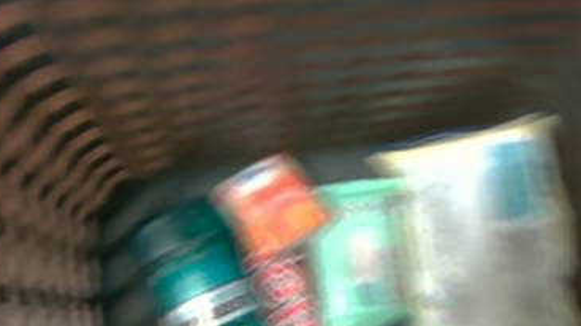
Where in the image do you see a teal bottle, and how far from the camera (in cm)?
(195,310), 37.1 centimeters
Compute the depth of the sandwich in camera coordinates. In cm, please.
not in view
